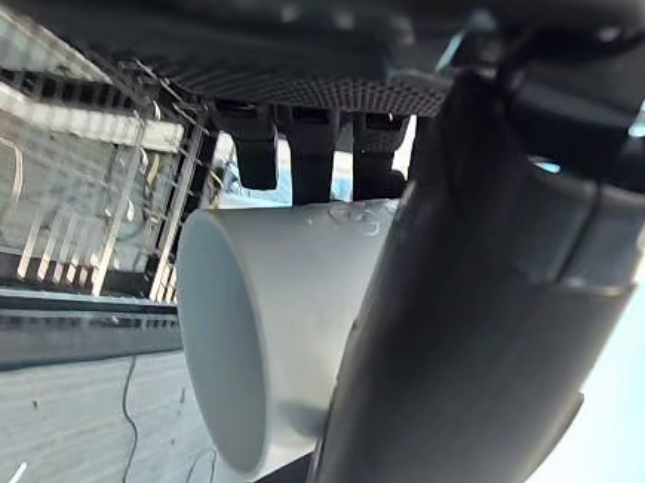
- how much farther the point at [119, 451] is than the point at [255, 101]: 126.8 centimeters
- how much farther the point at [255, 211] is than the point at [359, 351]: 7.0 centimeters
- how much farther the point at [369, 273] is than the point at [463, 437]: 6.6 centimeters
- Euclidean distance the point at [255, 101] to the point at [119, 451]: 149.4 centimeters
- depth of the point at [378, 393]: 7.2 centimeters
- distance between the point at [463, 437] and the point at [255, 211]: 9.7 centimeters
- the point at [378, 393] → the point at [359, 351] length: 0.7 centimeters
